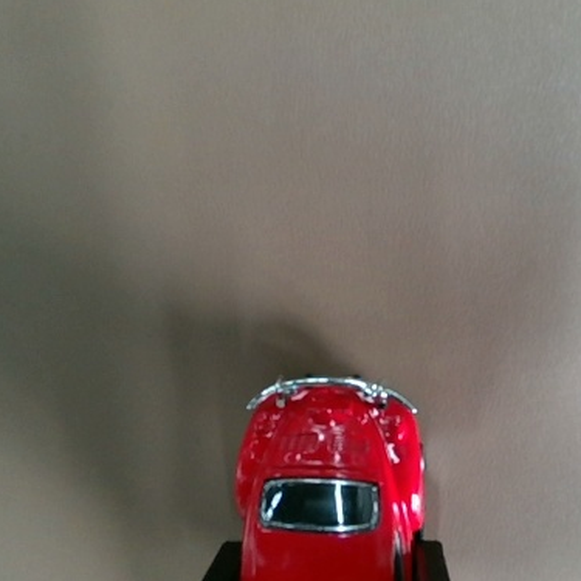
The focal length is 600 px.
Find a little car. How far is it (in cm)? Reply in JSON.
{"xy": [329, 477], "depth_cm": 12.4}
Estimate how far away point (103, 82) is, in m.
0.147
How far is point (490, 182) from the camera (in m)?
0.138
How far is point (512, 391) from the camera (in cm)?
14.8
